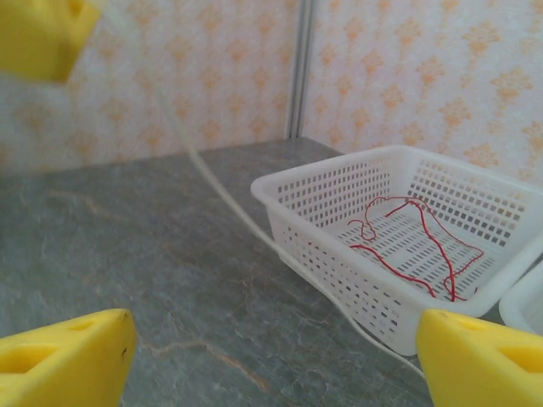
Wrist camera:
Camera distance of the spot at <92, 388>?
Maybe 7.4cm.
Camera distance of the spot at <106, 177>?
Maybe 61.4cm.
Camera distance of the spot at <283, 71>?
Maybe 87.5cm.
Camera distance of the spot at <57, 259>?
Maybe 40.1cm.
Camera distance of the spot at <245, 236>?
Maybe 47.8cm.
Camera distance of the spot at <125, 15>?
Maybe 62.4cm.
